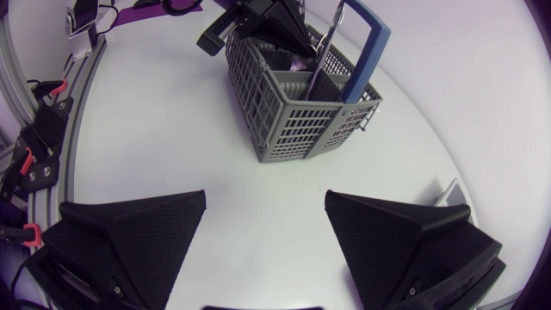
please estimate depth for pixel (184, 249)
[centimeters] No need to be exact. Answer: 7 centimeters
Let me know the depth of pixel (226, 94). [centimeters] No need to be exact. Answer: 33 centimeters
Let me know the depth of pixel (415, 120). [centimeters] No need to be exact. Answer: 47 centimeters
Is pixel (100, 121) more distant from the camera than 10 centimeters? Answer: yes
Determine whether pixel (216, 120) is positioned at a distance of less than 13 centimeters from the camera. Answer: no
